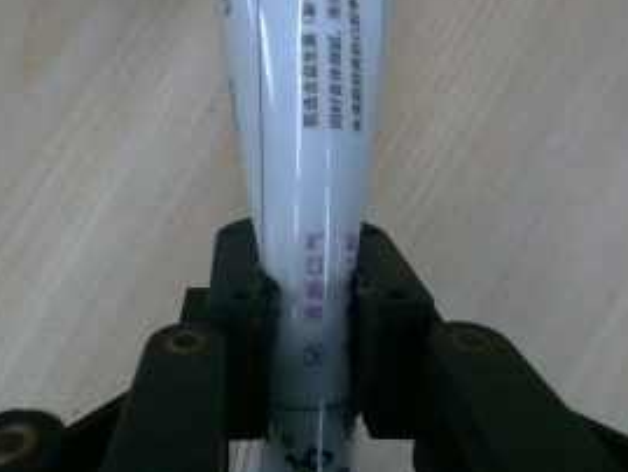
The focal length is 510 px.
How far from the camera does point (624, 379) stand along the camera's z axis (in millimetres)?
142

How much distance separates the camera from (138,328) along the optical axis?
0.131 metres

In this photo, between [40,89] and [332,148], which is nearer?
[332,148]

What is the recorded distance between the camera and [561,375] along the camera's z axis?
0.141m

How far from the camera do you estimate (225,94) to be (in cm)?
13.1

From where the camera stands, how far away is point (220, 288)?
79mm

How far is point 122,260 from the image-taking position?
0.427 ft

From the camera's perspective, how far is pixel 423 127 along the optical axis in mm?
136

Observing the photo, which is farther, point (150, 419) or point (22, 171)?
point (22, 171)

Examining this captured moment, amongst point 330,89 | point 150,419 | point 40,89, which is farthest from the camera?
point 40,89

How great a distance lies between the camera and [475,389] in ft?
0.210

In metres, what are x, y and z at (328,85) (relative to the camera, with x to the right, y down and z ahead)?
(0.002, -0.025, 0.083)

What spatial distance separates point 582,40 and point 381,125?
56 millimetres

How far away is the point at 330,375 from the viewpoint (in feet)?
0.285

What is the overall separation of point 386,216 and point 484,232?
0.085 ft

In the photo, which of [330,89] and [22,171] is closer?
[330,89]

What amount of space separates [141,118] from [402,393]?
94 mm

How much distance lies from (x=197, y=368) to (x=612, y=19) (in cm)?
13.9

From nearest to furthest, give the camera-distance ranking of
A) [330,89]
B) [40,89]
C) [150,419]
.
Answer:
[150,419] < [330,89] < [40,89]

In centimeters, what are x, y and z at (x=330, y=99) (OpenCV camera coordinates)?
(0.2, -2.2, 8.4)

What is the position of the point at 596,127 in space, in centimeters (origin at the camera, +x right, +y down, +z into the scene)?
(7.3, -2.8, 13.9)

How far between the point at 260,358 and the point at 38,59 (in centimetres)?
10.4
